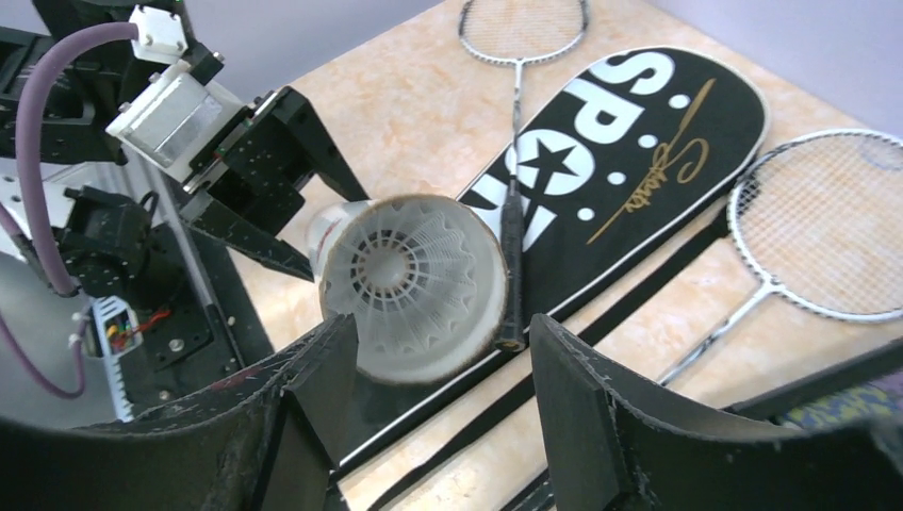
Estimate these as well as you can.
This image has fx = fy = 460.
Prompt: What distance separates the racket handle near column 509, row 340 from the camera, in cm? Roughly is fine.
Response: about 42 centimetres

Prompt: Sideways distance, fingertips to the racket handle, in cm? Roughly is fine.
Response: right: 6 centimetres

